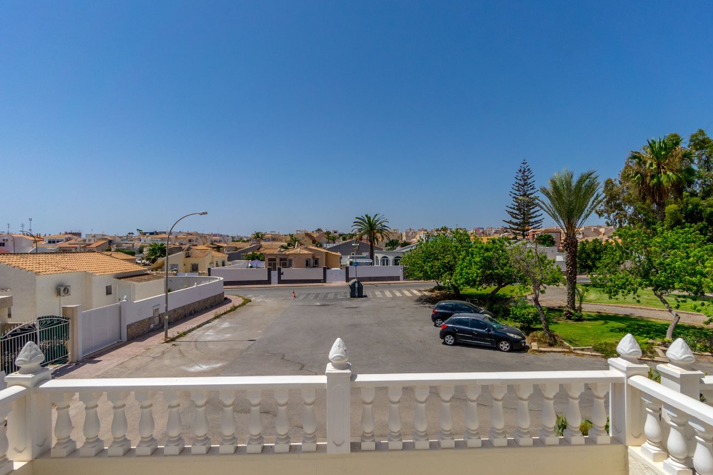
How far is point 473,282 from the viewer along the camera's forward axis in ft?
81.4

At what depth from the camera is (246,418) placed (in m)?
9.09

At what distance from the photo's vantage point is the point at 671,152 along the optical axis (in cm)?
2890

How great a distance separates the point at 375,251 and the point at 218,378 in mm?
62359

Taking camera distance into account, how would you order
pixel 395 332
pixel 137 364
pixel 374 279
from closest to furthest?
pixel 137 364 → pixel 395 332 → pixel 374 279

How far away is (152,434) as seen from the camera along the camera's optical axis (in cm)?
347

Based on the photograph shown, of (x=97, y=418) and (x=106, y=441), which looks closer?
(x=97, y=418)

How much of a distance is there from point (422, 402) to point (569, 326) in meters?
21.8

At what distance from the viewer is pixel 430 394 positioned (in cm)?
1072

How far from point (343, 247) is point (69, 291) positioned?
58.2 m

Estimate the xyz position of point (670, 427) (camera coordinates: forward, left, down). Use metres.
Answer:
(3.26, -2.80, 1.71)

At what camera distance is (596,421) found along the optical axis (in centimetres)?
346

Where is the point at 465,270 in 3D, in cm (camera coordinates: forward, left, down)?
(2483, -721, 228)

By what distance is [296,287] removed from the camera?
4543 centimetres

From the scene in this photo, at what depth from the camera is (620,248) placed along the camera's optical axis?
725 inches

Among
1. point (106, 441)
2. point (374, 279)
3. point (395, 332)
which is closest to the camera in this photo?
point (106, 441)

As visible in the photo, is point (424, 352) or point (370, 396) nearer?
point (370, 396)

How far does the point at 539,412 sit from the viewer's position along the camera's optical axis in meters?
9.49

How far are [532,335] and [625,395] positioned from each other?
16346 mm

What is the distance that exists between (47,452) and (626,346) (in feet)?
18.0

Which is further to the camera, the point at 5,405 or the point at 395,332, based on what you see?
the point at 395,332

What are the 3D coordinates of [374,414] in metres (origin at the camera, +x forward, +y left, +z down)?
(9.40, -0.47, 4.52)

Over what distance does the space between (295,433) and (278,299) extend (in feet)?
90.9
